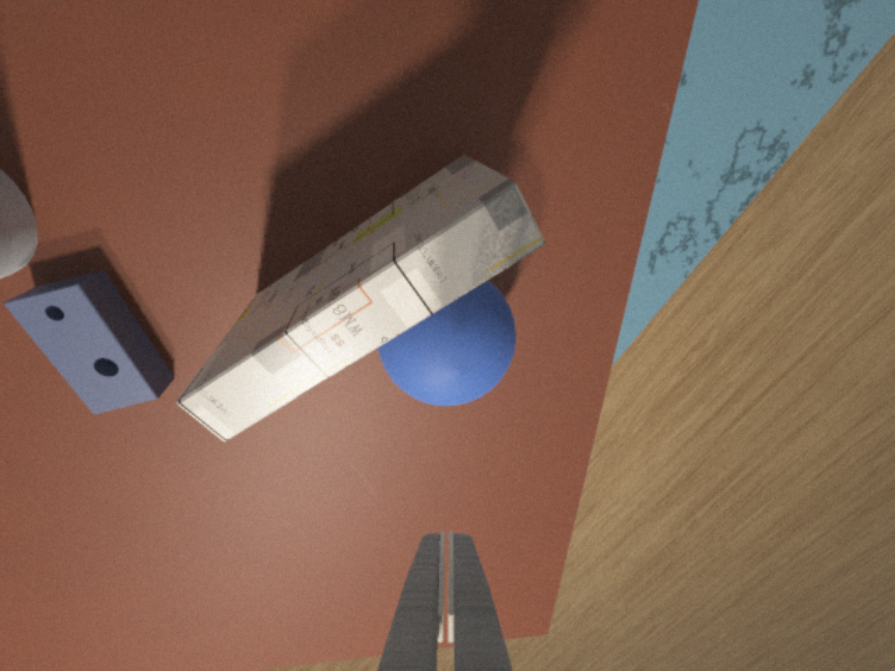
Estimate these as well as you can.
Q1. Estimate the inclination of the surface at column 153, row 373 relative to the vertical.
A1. About 0 degrees.

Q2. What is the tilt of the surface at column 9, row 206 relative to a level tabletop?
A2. About 90 degrees.

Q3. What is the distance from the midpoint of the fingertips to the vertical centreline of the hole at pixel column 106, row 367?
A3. About 14 cm.

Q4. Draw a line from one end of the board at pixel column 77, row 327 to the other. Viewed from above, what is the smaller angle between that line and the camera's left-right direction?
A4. About 78 degrees.

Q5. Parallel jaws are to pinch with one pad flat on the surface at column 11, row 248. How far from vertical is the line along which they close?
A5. About 89 degrees.

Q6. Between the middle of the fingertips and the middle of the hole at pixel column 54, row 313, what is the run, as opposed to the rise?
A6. About 16 cm.

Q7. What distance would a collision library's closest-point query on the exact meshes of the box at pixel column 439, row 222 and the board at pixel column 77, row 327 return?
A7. About 6 cm.

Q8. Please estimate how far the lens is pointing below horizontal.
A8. About 61 degrees.

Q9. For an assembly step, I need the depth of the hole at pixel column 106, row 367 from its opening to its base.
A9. About 1 cm.

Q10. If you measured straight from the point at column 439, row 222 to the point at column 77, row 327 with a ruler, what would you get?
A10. About 17 cm.

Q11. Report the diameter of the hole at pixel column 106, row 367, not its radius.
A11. About 1 cm.

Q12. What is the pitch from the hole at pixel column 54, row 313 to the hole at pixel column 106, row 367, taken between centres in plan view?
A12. About 3 cm.

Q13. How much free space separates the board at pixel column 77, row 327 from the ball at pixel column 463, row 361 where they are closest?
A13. About 11 cm.

